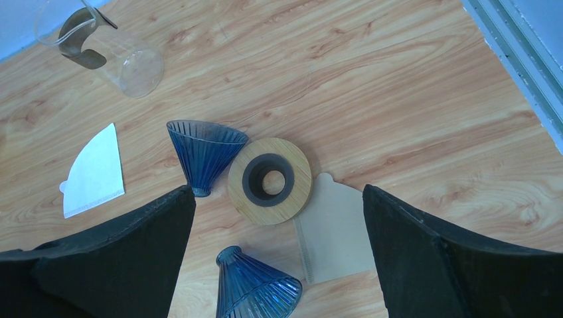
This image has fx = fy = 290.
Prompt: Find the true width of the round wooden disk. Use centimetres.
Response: ~9.8 centimetres.

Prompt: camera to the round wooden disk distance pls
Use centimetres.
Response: ~31.2 centimetres.

